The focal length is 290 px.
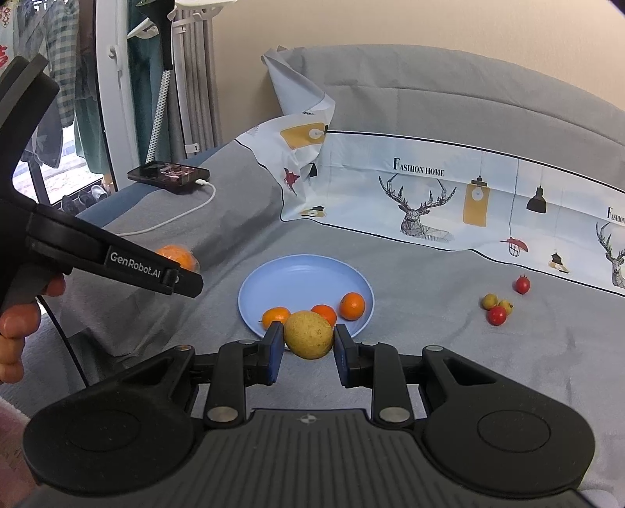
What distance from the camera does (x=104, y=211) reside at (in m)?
0.356

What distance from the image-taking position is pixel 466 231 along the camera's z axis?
601 millimetres

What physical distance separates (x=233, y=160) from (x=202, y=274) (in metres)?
0.228

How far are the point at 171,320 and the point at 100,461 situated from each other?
384mm

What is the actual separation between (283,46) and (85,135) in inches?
67.56

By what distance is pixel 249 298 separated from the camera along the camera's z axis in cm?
42.7

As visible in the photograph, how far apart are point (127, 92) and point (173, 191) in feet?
2.491

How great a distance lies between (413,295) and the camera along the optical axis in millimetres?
453

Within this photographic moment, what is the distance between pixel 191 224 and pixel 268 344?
1.102ft

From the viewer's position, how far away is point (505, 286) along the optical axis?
1.498ft

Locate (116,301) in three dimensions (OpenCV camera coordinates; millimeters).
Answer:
(-226, 46, 285)

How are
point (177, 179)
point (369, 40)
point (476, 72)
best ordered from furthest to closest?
point (369, 40) > point (476, 72) > point (177, 179)

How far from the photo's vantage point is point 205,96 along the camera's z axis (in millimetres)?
923

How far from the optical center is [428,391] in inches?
3.10

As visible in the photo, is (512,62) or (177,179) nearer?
(177,179)

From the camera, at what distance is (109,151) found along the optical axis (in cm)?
88.2

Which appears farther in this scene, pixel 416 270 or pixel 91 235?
pixel 416 270

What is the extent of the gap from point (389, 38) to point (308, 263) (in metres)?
0.692

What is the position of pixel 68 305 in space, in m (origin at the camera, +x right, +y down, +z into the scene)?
(-0.269, 0.049, 0.241)

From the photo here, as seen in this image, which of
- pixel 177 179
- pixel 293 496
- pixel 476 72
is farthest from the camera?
pixel 476 72

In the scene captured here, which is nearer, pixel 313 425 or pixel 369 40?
pixel 313 425

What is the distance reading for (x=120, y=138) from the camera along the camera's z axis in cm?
88.5

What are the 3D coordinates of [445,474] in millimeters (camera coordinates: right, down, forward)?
(24, 38, 38)
